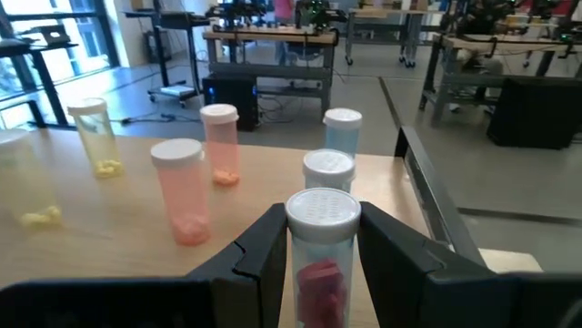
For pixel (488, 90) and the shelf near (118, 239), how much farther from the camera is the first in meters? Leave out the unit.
2.94
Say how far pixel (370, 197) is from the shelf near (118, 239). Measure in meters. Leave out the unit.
0.18
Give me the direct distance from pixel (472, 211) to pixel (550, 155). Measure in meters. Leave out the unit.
1.39
